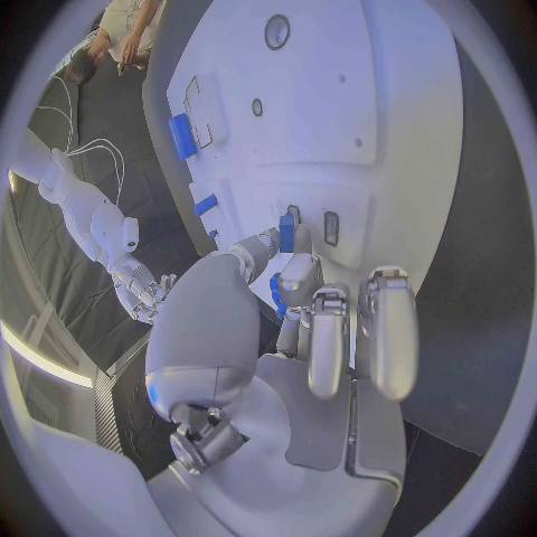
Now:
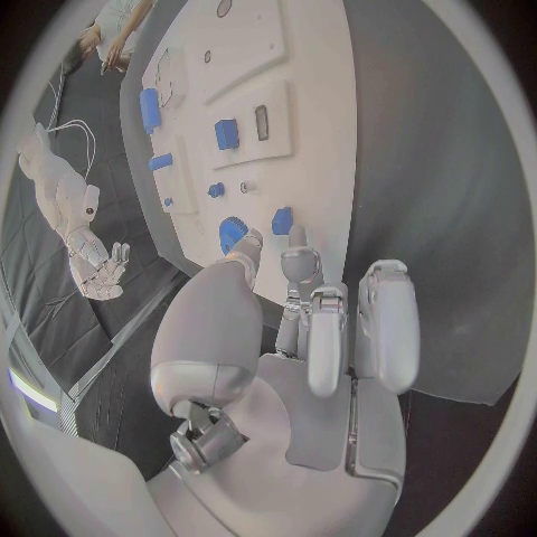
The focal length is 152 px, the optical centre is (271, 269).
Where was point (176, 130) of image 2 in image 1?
[218, 171]
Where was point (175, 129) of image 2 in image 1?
[216, 169]
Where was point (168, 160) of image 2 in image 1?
[212, 202]
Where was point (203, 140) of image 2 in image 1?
[255, 200]
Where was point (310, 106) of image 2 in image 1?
[389, 233]
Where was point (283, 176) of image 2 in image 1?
[346, 275]
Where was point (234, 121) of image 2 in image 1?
[298, 210]
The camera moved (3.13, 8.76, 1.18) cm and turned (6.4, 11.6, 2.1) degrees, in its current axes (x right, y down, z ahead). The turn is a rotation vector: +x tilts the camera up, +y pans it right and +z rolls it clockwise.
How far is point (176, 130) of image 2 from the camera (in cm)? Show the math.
Same point in image 1: (218, 171)
Lens distortion: too large to triangulate
Depth ≈ 17.6 cm
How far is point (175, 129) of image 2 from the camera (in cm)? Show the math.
Same point in image 1: (216, 169)
Lens distortion: too large to triangulate
Depth ≈ 17.7 cm
